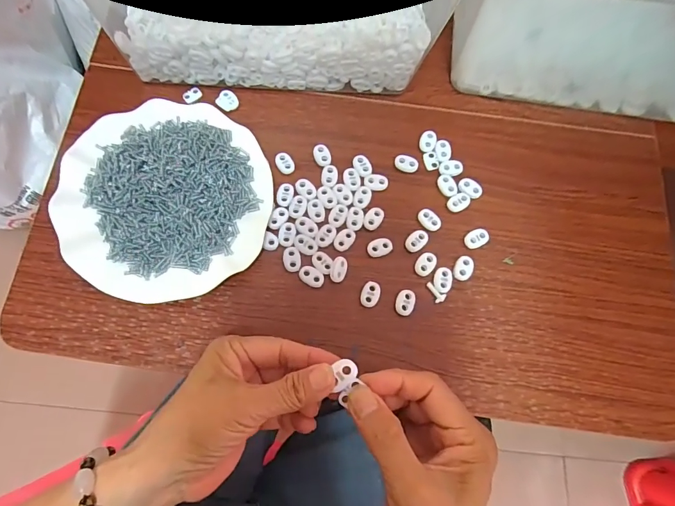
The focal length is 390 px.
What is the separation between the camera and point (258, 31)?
357 millimetres

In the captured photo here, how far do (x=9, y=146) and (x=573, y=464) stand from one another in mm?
1217

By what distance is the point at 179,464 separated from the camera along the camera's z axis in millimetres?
200

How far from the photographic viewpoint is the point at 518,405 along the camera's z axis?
34.4 cm

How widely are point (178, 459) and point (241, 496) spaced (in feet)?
0.84

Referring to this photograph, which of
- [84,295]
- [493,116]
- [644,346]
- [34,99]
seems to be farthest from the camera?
[34,99]

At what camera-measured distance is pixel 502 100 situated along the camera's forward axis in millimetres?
420

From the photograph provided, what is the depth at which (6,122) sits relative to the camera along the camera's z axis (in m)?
0.61

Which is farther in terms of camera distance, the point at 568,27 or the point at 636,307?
the point at 568,27

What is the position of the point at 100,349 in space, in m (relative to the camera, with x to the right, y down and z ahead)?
(-0.199, 0.081, 0.312)

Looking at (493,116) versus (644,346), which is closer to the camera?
(644,346)

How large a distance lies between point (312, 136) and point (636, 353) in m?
0.35

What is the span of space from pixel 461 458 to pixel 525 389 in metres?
0.14

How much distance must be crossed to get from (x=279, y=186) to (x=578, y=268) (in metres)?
0.28

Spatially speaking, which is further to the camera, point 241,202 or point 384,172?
point 384,172

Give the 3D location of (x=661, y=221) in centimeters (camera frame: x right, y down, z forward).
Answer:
(30.5, -3.0, 40.8)

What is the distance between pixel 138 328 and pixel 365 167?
0.827ft

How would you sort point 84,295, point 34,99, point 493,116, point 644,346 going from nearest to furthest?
point 84,295
point 644,346
point 493,116
point 34,99

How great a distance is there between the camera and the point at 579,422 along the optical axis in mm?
346

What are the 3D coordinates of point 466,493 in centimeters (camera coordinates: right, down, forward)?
(6.9, 13.1, 22.3)

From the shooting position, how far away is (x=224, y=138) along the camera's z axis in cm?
35.2

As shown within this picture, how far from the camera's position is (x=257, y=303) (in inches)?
13.43

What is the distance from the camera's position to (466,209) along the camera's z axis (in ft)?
1.26
